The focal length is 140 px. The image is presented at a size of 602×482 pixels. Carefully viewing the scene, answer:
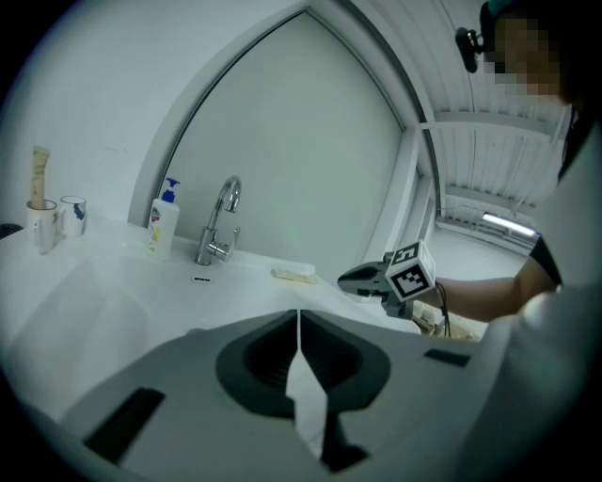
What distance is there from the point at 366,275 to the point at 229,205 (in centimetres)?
33.5

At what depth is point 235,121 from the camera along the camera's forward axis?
0.441 m

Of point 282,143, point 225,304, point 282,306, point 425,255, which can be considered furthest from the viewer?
point 282,143

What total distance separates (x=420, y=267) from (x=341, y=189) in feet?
2.663

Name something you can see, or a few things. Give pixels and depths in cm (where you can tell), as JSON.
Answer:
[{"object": "cup", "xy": [39, 229]}, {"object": "tap", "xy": [213, 244], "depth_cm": 35.6}, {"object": "bottle", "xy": [163, 220]}]

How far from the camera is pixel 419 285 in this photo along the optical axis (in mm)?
187

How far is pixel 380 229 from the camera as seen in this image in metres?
1.288

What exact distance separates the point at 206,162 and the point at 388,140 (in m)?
1.539

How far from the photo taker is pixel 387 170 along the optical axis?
118.4 cm

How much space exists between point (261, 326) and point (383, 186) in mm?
1516

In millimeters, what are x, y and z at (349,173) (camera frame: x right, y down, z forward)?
(331, -463, 888)

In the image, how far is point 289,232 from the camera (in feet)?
2.480

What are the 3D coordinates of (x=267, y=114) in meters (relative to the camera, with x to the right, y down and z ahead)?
(-0.147, -0.562, 0.495)

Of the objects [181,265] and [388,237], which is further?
[388,237]

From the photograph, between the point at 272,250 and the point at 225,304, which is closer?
the point at 225,304

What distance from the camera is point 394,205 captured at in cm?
122.8

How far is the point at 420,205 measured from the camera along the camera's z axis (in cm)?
180.4

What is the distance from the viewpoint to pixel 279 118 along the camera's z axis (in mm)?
529
